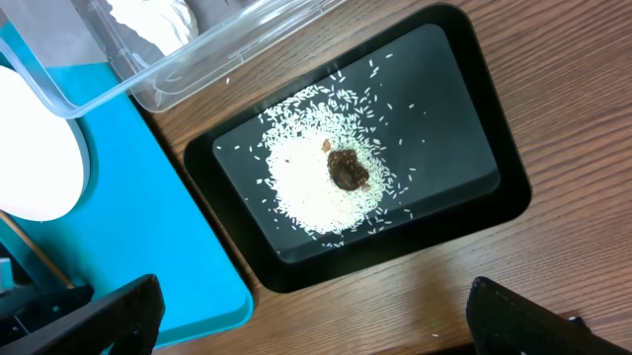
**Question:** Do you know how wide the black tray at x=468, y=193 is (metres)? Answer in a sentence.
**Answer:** The width across the black tray at x=468, y=193 works out to 0.198 m.

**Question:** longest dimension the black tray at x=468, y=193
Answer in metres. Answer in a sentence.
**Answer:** The physical length of the black tray at x=468, y=193 comes to roughly 0.286 m.

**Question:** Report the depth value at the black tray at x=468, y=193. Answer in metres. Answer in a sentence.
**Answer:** In this image, the depth of the black tray at x=468, y=193 is roughly 0.308 m.

